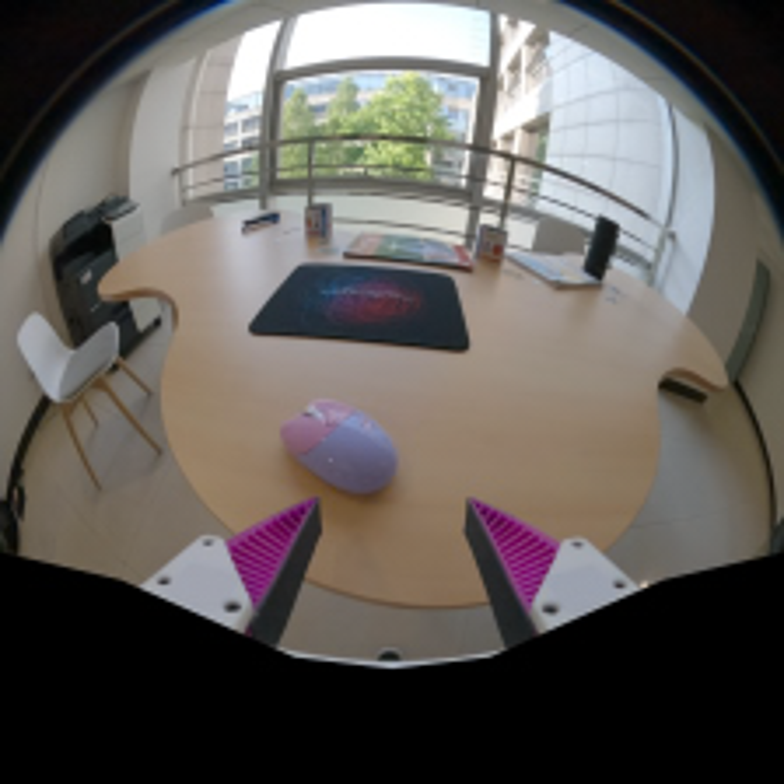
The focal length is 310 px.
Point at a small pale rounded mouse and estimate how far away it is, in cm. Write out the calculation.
Position in the image: (341, 446)
Endpoints: (316, 472), (368, 420)
Apparent size = sqrt((368 - 316)^2 + (472 - 420)^2) = 74 px
Real size ≈ 5.6 cm
Depth = focal length * real size / apparent size = 310 * 5.6 / 74 = 23.5 cm
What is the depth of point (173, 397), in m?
0.28
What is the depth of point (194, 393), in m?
0.28
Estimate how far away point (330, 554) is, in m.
0.19
